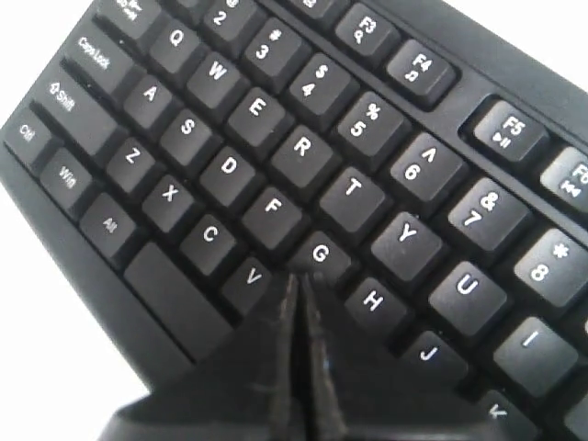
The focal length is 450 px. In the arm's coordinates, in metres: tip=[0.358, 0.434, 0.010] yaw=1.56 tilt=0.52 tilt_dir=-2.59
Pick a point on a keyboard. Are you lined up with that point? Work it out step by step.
Keyboard: pixel (200, 147)
Spot straight below the gripper: (304, 325)
Offset right in the image ≈ -0.035 m
Offset up in the image ≈ 0.052 m
Image right, in the arm's axes = (cos(yaw), sin(yaw)) = (cos(1.56), sin(1.56)) = (0.011, 1.000)
Image up, in the arm's axes = (-sin(yaw), cos(yaw)) = (-1.000, 0.011)
Move = offset right × image right + offset up × image up = -0.035 × (0.011, 1.000) + 0.052 × (-1.000, 0.011) = (-0.052, -0.034) m
New position = tip + move = (0.358, 0.434) + (-0.052, -0.034) = (0.306, 0.400) m
Length of the move = √((-0.052)² + (-0.034)²) = 0.062 m
Lined up (within 0.02 m)? 0.062 ≥ 0.02, so no
